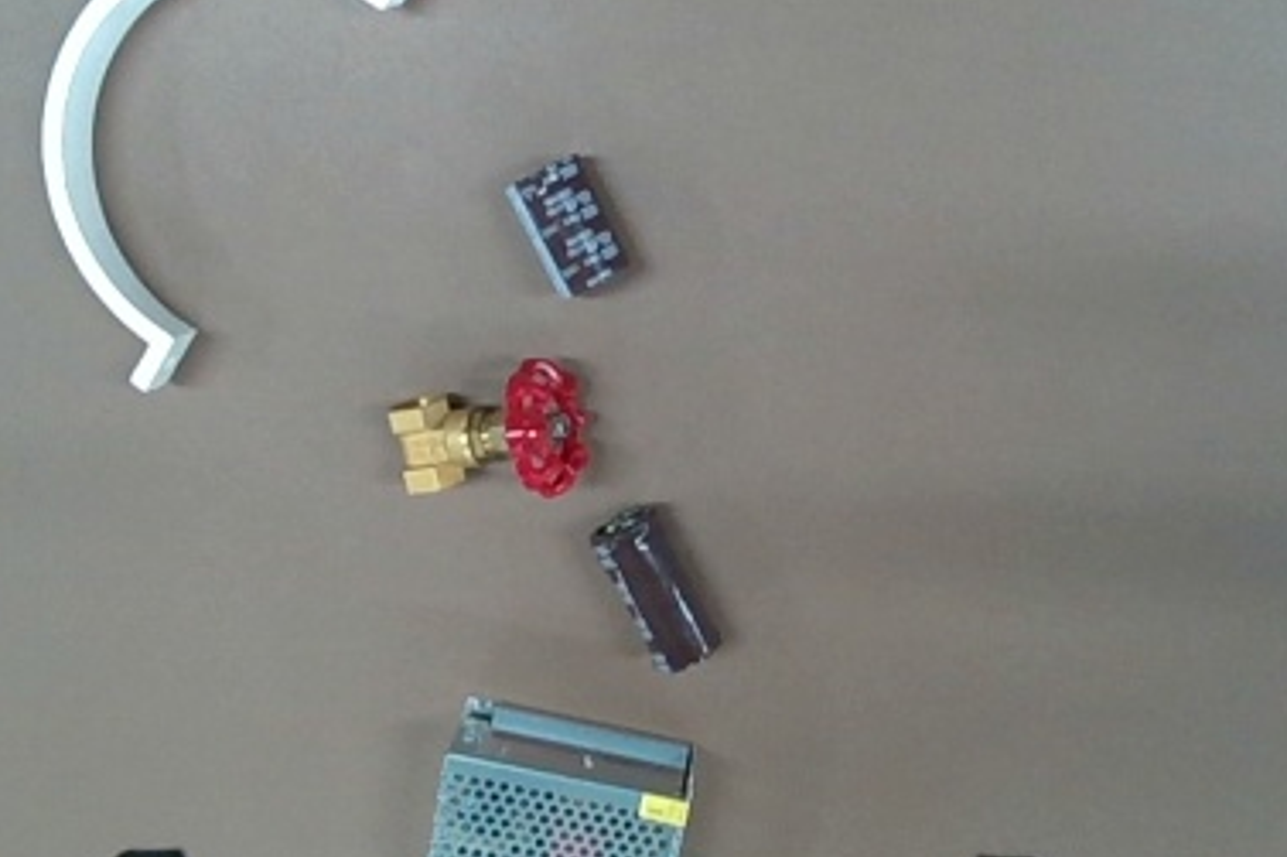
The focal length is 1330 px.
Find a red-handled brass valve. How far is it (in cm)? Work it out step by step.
Pixel: (452, 438)
Opposite edges: (390, 428), (585, 428)
Size in the image = 585 − 390 = 195 px
Physical size ≈ 7.5 cm
Depth = focal length × physical size ÷ size in the image = 1330 × 7.5 ÷ 195 = 51.2 cm
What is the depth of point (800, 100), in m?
0.490
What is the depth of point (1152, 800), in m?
0.550
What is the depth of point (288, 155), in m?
0.507
